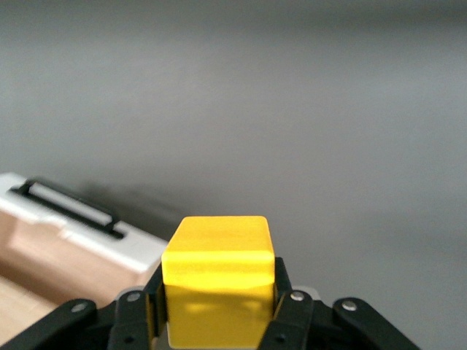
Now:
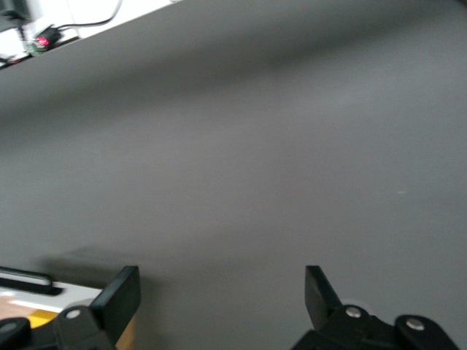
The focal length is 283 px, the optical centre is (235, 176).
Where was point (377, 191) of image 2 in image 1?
out of view
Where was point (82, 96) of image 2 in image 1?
out of view
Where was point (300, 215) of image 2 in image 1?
[440, 218]
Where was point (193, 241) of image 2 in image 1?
[291, 214]
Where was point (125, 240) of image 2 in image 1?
[202, 190]
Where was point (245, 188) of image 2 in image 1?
[383, 167]
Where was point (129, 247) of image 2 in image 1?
[205, 200]
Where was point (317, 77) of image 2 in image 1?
out of view
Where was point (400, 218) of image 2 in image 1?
out of view
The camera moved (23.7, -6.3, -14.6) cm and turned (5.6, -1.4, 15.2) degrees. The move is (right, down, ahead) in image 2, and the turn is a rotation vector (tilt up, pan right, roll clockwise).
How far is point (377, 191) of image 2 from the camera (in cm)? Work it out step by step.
Same point in image 1: out of view, so can't triangulate
Depth ≈ 58.4 cm
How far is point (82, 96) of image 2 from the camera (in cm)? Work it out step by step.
Same point in image 1: out of view, so can't triangulate
Depth ≈ 65.2 cm
